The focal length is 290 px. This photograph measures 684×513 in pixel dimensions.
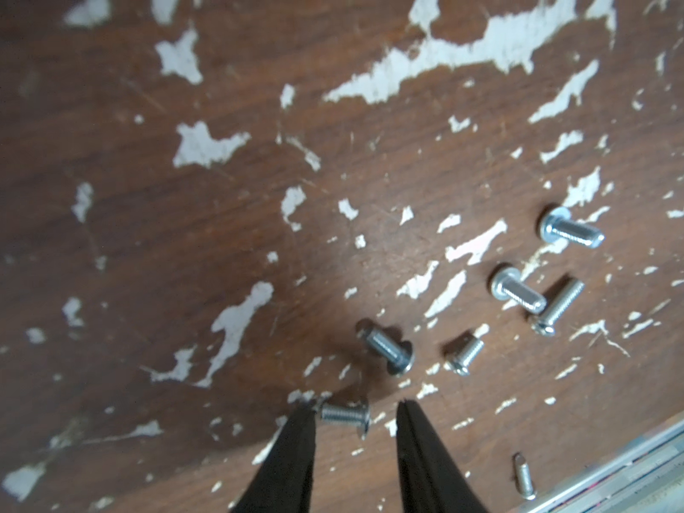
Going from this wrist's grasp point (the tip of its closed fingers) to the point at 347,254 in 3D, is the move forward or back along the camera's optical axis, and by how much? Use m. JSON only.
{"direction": "back", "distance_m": 0.017}

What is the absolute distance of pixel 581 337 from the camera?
0.398 feet

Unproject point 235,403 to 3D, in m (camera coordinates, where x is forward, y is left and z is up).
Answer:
(0.087, 0.031, -0.041)

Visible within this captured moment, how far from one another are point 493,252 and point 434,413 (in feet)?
0.21

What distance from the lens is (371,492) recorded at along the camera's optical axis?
0.397 feet

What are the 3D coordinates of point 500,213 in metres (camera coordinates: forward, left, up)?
(0.087, -0.049, 0.012)

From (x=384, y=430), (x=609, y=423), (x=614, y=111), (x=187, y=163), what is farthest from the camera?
(x=609, y=423)

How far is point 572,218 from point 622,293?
0.05m

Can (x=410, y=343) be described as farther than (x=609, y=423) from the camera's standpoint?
No

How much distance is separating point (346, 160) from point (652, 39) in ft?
0.32

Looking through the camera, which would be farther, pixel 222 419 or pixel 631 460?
pixel 631 460

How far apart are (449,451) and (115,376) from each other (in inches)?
5.01

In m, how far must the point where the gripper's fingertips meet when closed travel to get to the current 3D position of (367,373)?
0.01

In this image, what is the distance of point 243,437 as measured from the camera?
0.304ft

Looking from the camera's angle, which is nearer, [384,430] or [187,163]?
[187,163]

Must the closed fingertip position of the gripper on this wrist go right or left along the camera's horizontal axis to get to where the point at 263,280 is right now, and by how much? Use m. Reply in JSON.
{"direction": "left", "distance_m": 0.024}

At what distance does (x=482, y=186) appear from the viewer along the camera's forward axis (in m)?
0.08

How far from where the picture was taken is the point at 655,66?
0.08m

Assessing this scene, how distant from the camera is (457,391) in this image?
11.2 cm

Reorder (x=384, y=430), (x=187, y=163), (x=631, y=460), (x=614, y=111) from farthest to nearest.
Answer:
1. (x=631, y=460)
2. (x=384, y=430)
3. (x=614, y=111)
4. (x=187, y=163)

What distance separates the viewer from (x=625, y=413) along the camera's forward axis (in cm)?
16.0

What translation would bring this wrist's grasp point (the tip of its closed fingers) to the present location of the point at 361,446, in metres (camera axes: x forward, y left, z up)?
(0.013, -0.004, -0.017)

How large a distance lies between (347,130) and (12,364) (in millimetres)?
91

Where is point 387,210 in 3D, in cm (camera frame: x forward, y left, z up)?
(7.7, -1.3, 1.2)

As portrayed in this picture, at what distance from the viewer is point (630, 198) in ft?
0.33

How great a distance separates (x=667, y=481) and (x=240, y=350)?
1.114 feet

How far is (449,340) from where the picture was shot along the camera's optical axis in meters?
0.10
